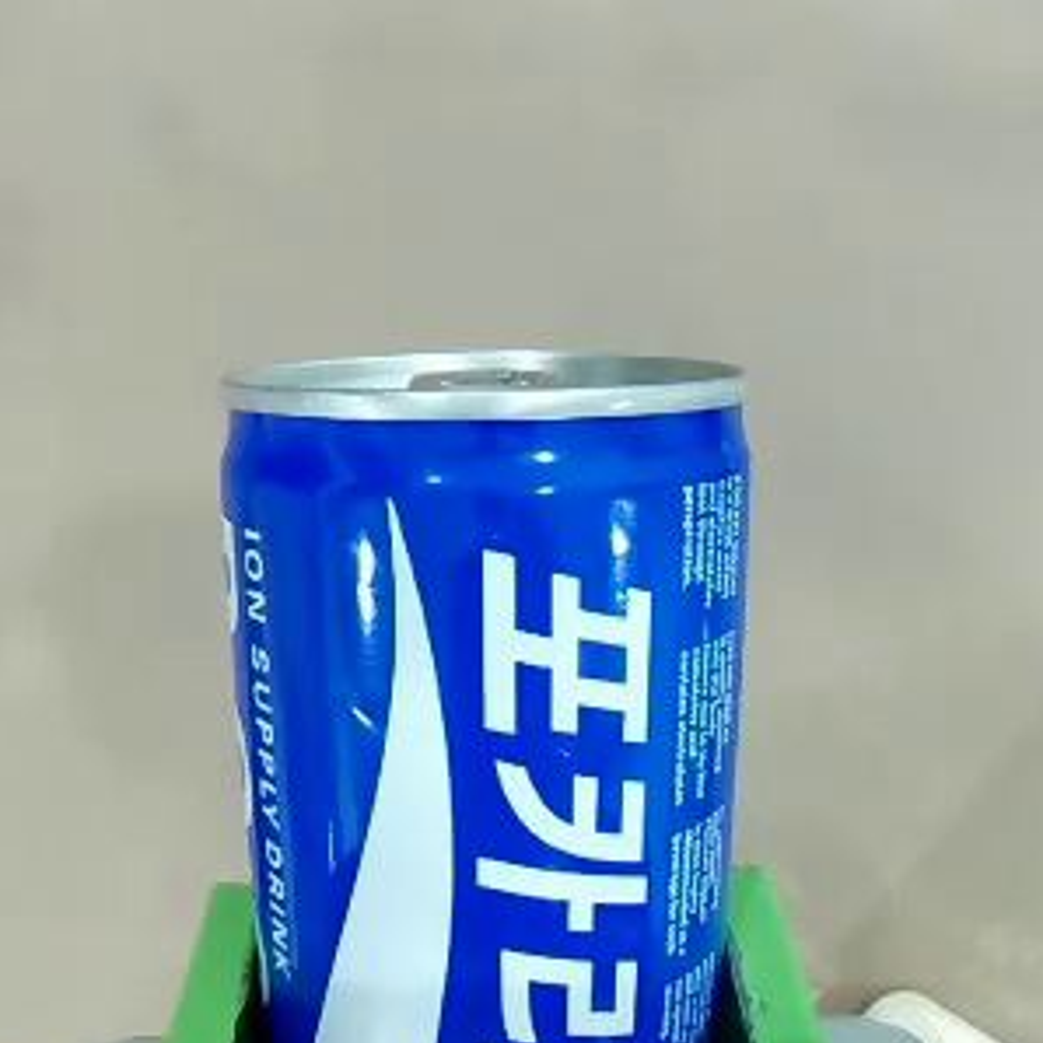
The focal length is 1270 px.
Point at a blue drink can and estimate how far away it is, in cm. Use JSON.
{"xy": [484, 547], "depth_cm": 10.2}
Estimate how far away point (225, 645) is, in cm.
40.4
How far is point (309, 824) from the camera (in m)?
0.113
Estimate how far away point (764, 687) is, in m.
0.412
